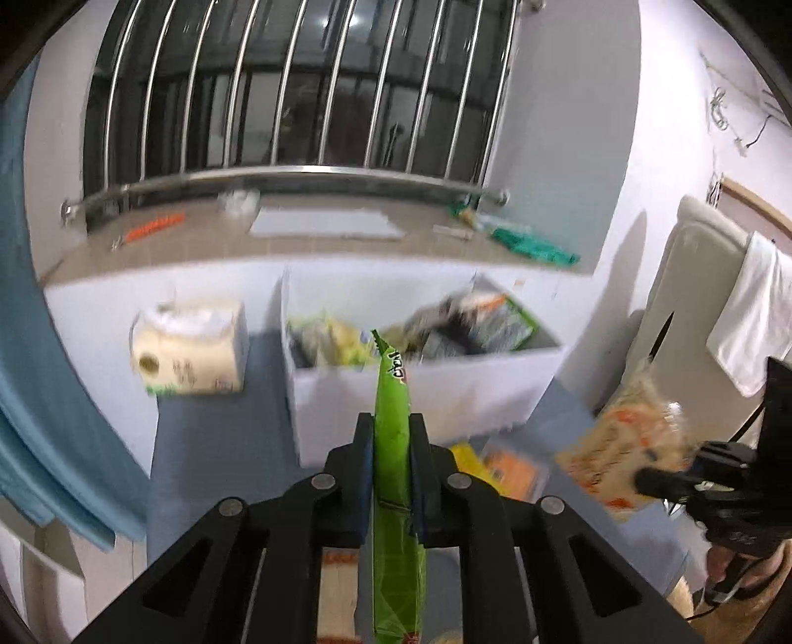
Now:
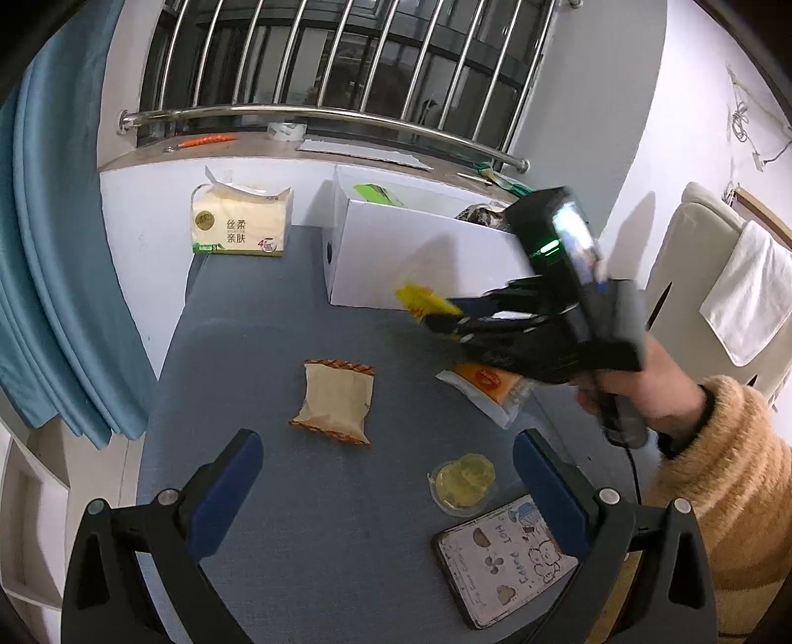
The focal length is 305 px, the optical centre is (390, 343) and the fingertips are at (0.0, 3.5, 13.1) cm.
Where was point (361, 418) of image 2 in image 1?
[350, 618]
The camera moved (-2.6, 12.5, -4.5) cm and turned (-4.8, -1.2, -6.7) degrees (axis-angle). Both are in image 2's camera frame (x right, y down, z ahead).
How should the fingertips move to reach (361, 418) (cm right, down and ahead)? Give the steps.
In image 1: (350, 618)
Lens distortion: too large to triangulate
Depth ≈ 20.6 cm
Right of the camera = (x − centre x) × depth ÷ focal length = (361 − 390) × 20.6 ÷ 305 = -2.0 cm
Down from the camera = (y − centre y) × depth ÷ focal length = (418 − 343) × 20.6 ÷ 305 = 5.1 cm
Offset = (right, down, depth) − fingertips = (-2.0, 5.1, 20.6) − (0.0, 3.5, 13.1) = (-2.0, 1.6, 7.5) cm
Between the fingers? no
